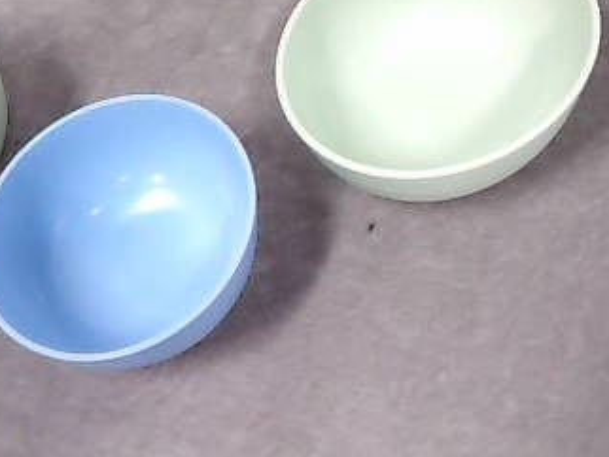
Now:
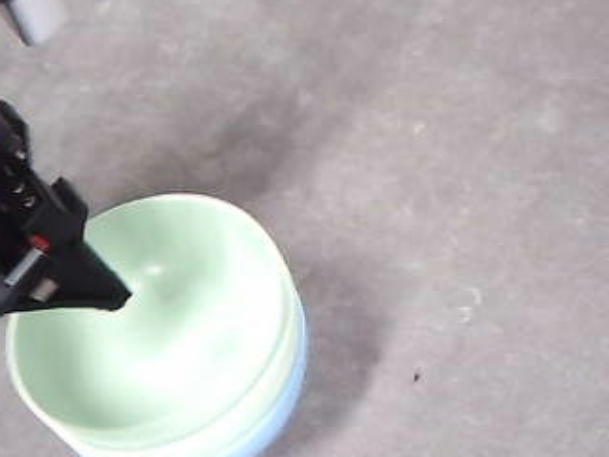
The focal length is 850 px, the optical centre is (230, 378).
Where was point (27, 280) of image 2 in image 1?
moved
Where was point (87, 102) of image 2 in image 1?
out of view
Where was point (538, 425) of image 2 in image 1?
[507, 261]
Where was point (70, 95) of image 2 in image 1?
out of view
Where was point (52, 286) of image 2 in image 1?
moved
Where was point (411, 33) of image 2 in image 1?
out of view
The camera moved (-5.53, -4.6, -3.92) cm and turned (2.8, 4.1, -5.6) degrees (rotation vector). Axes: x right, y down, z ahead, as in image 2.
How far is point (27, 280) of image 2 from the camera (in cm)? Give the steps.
Match in image 1: it moved, so can't triangulate
Depth by eye ≈ 35.5 cm
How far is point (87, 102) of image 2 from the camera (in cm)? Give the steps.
Match in image 1: out of view, so can't triangulate
Depth by eye ≈ 57.6 cm
